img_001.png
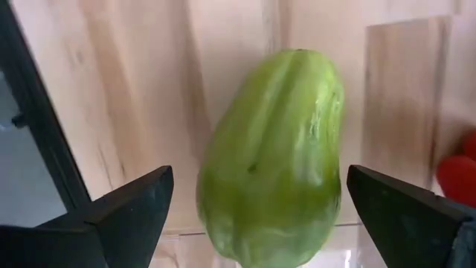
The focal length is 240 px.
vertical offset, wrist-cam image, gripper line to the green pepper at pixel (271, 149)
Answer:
Should be 1.9 cm up.
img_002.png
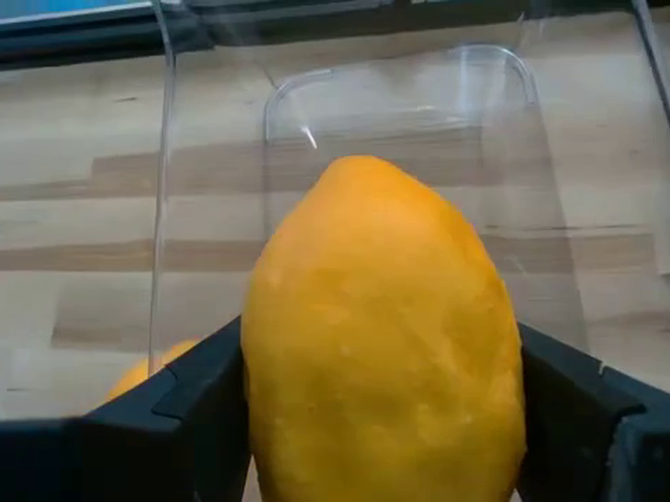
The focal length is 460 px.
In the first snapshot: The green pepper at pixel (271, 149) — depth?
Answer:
It's 9.1 cm away.
